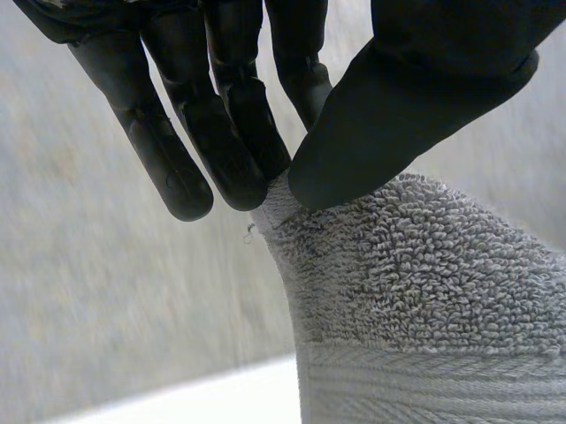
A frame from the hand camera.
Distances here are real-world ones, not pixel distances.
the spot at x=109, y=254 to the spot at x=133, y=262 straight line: 0.041 m
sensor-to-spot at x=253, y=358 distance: 0.660 m
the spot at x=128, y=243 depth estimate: 0.584 m
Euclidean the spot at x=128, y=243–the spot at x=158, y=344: 0.184 m
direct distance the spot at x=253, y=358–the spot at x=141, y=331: 0.211 m
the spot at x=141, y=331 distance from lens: 0.589 m
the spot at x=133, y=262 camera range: 0.586 m
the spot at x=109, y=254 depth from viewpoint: 0.573 m
